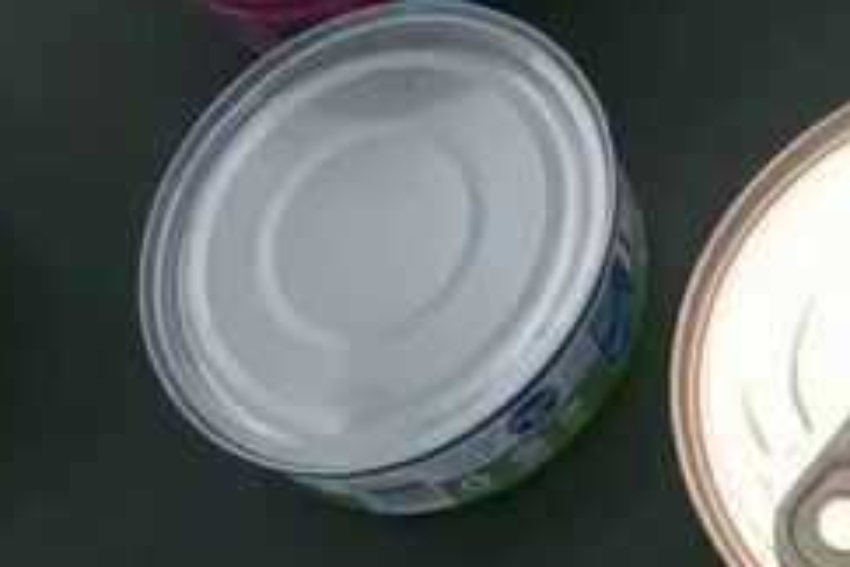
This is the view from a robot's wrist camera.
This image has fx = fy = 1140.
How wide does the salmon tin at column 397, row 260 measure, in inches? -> 3.3
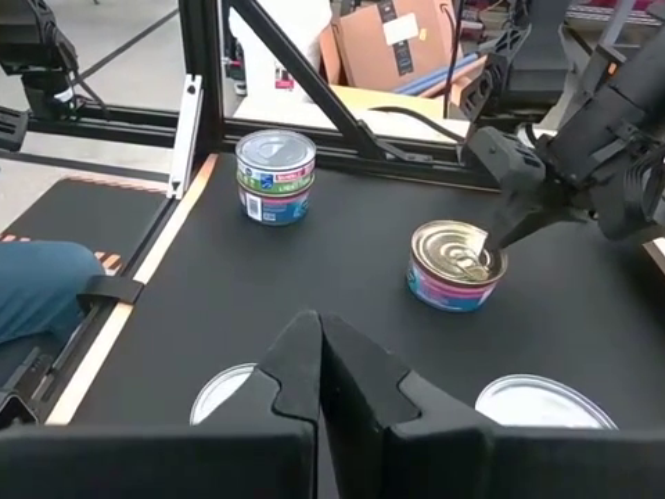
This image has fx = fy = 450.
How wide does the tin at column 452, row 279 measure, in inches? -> 3.2
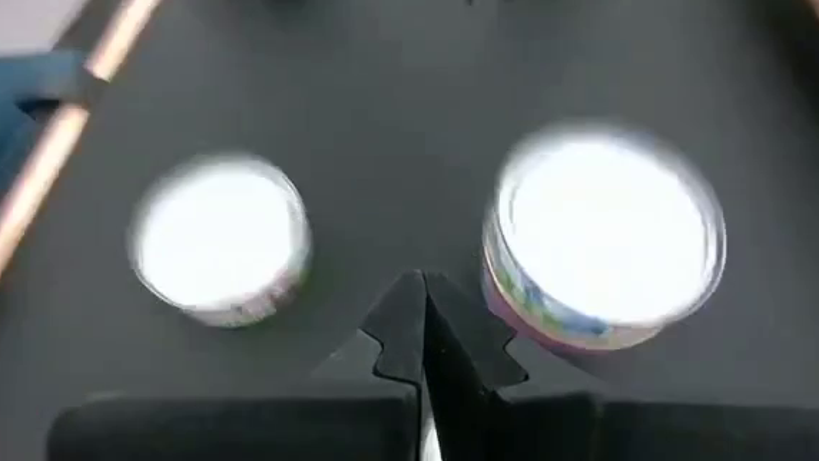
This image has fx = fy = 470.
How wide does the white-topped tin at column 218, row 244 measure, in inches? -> 3.4
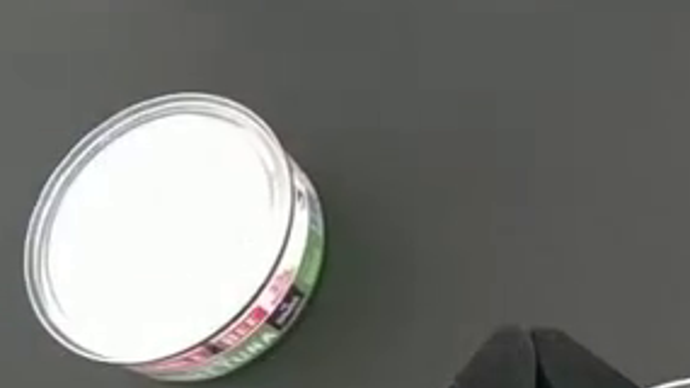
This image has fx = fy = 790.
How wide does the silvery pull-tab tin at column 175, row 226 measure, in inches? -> 3.2
